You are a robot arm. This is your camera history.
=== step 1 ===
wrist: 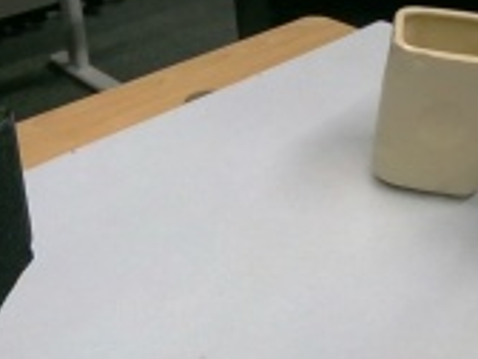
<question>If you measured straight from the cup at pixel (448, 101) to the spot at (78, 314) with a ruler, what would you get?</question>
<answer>255 millimeters</answer>
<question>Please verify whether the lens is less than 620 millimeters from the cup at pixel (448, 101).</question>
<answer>Yes</answer>
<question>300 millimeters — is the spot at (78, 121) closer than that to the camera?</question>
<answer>No</answer>
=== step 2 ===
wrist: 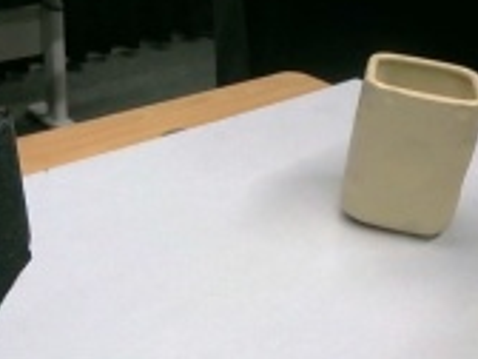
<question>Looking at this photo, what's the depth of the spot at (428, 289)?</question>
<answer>389 millimeters</answer>
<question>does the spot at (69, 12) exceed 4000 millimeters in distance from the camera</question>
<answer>No</answer>
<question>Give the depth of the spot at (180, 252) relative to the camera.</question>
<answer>405 millimeters</answer>
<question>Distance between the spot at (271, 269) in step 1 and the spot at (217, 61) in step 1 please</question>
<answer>334 millimeters</answer>
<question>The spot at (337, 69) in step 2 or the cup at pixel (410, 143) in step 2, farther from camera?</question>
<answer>The spot at (337, 69) in step 2</answer>
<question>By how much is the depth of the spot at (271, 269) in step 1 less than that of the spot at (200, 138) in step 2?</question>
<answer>187 millimeters</answer>
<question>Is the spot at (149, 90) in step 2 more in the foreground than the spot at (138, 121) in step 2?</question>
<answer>No</answer>
